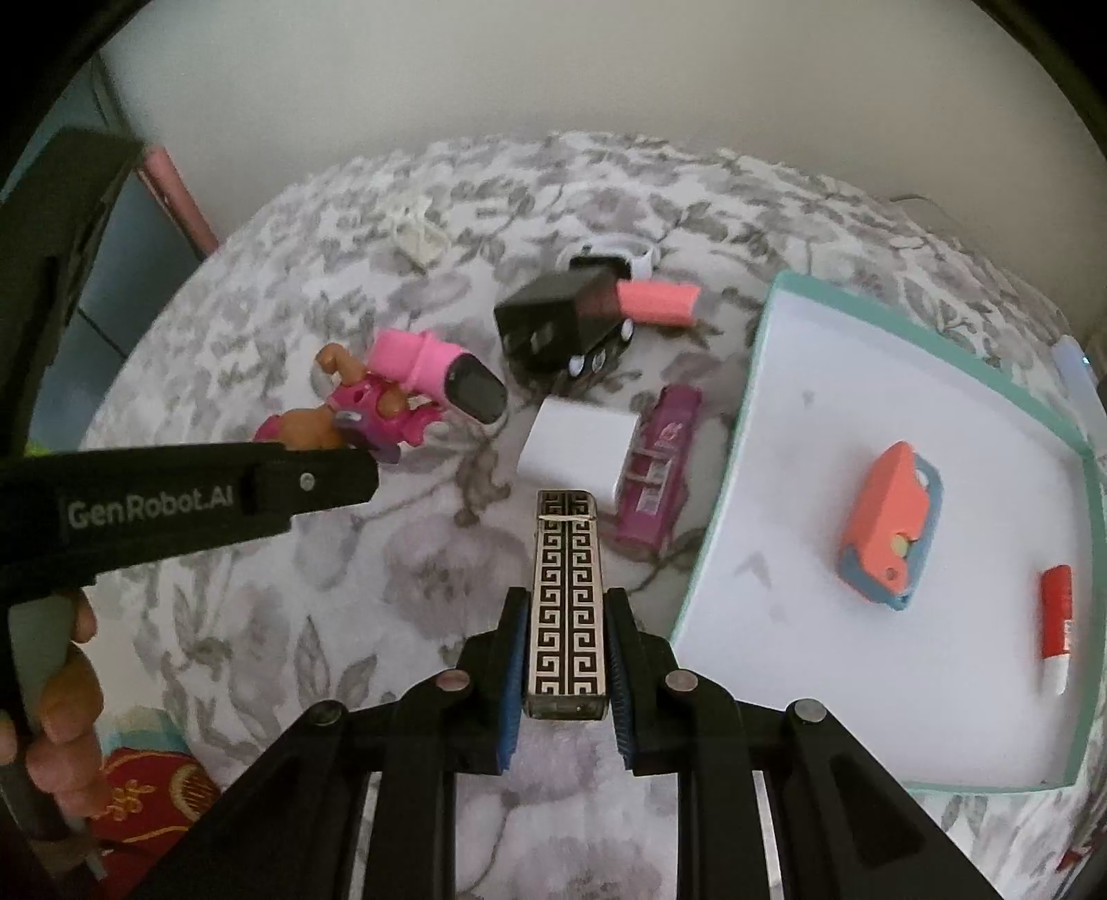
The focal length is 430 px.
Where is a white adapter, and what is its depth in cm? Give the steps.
Pixel: (580, 450)
Edges: (527, 437), (625, 463)
Size in the image = √((625 − 527)² + (463 − 437)²) = 101 px
Physical size ≈ 4.2 cm
Depth = focal length × physical size / size in the image = 430 × 4.2 / 101 = 17.9 cm
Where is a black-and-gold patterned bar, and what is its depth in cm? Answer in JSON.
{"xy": [568, 547], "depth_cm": 12.5}
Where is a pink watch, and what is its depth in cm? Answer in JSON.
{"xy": [443, 366], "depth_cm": 12.2}
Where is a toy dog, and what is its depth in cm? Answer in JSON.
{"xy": [360, 409], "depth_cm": 13.2}
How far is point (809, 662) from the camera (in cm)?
14.4
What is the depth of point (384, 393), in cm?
13.5
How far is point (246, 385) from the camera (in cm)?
27.6
